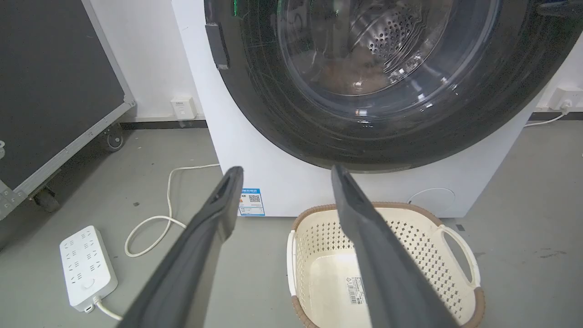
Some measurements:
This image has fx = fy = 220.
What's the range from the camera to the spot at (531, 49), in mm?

Roughly 281 millimetres.

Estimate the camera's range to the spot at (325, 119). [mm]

Roughly 403 millimetres.

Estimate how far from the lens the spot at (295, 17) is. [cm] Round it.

Roughly 34 centimetres.

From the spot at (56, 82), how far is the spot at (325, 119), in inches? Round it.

Roughly 35 inches.

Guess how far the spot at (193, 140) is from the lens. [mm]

Roughly 1027 millimetres.

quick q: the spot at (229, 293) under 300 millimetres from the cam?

No.

